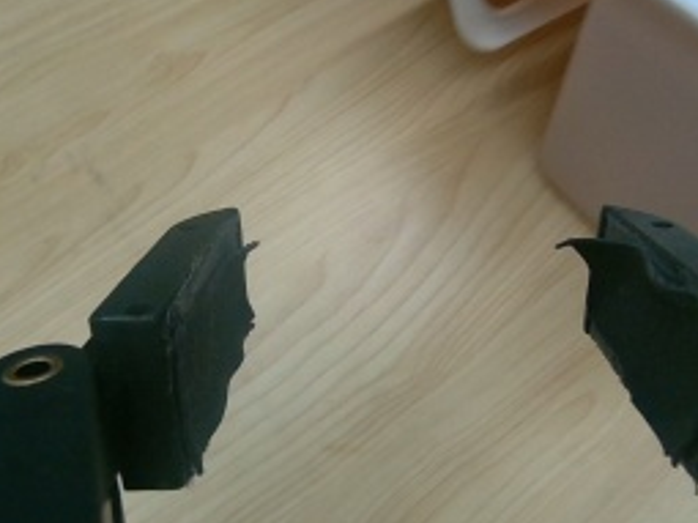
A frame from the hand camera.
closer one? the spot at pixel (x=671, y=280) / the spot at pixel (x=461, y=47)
spot at pixel (x=671, y=280)
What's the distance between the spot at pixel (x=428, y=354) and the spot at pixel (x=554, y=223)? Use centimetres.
9.7
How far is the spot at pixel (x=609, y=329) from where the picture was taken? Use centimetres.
9.9
